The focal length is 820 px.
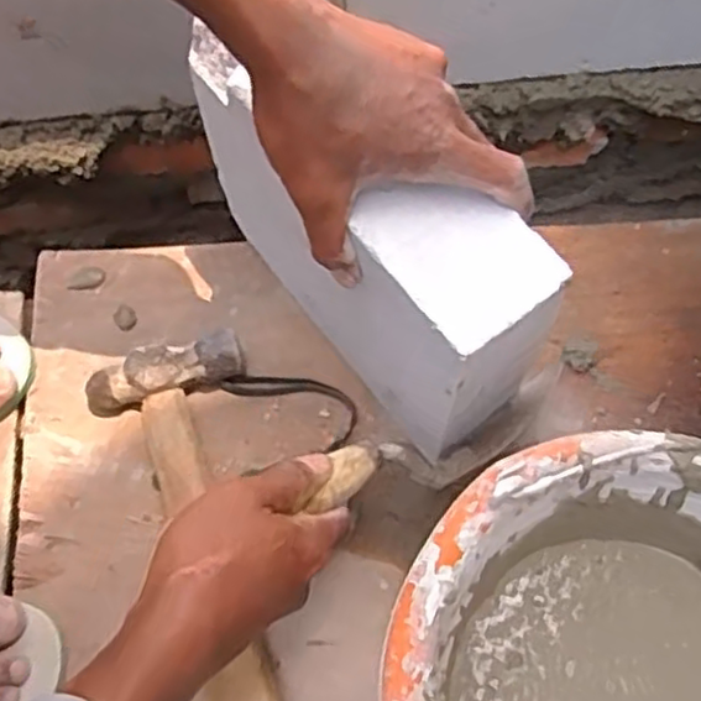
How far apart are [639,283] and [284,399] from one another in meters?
0.294

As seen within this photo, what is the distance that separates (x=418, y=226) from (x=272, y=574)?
0.188 metres

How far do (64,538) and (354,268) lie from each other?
0.922ft

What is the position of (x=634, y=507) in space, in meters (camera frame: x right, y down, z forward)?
(0.158, 0.087, 0.450)

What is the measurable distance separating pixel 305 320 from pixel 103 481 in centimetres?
18.6

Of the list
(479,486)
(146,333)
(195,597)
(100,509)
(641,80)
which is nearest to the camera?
(195,597)

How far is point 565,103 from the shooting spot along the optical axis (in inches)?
27.81

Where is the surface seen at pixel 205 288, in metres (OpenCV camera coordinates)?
(-0.110, -0.046, 0.636)

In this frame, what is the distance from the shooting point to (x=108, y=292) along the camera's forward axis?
0.636 meters

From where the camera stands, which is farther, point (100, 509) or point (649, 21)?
point (649, 21)

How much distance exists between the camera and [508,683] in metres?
0.449

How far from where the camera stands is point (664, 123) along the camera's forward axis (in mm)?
722

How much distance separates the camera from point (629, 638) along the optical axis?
1.511 ft

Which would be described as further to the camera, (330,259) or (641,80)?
(641,80)

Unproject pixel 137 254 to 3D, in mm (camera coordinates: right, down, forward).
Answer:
(-164, -74, 647)

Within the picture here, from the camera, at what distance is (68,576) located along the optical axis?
54.4 cm

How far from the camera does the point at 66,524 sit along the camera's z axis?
0.559 metres

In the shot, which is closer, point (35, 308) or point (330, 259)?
point (330, 259)

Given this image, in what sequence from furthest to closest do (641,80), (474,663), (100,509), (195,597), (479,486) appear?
(641,80) → (100,509) → (474,663) → (479,486) → (195,597)

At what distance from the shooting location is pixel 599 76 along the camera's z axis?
0.691 m

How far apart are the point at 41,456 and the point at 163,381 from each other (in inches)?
4.00

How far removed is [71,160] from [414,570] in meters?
0.471

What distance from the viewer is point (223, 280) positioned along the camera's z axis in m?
0.640
